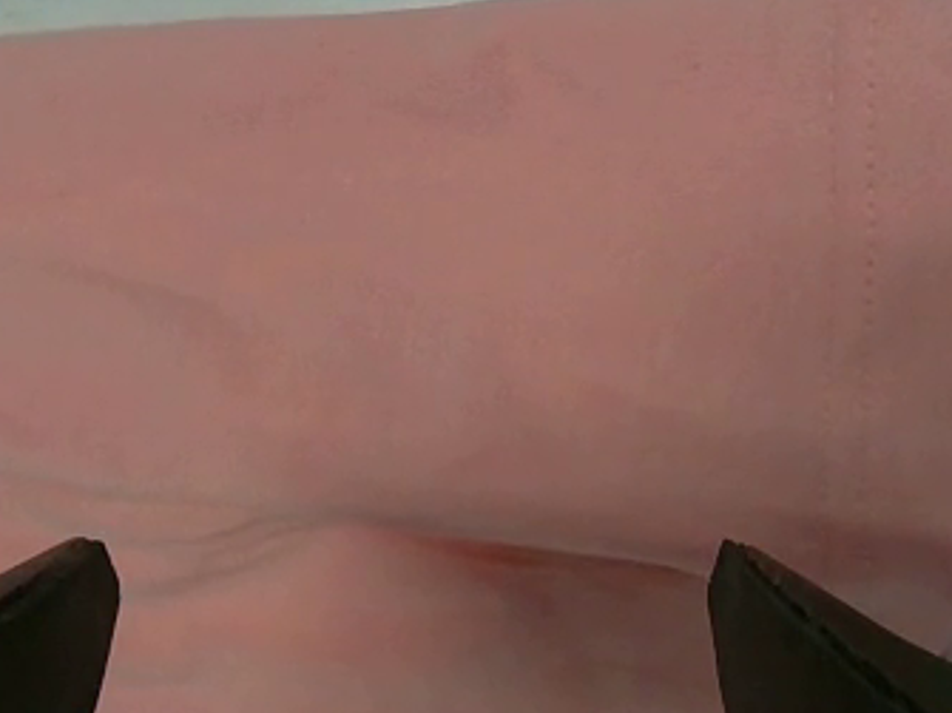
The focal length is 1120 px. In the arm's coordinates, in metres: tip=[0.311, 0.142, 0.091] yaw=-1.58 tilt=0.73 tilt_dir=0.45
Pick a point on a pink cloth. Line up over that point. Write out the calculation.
Pink cloth: pixel (410, 330)
Where the gripper would land: (570, 444)
Error right in the picture: about -0.034 m
Error up in the picture: about 0.021 m
Picture right, in the arm's axes = (cos(yaw), sin(yaw)) = (cos(-1.58), sin(-1.58)) = (-0.009, -1.000)
Picture up, in the arm's axes = (-sin(yaw), cos(yaw)) = (1.000, -0.009)
Move = error right * picture right + error up * picture up = -0.034 * (-0.009, -1.000) + 0.021 * (1.000, -0.009) = (0.021, 0.034) m
New position = tip + move = (0.311, 0.142) + (0.021, 0.034) = (0.332, 0.176) m
Distance to move = sqrt(0.021^2 + 0.034^2) = 0.040 m
Lined up already (within 0.02 m)? 0.040 >= 0.02, so no
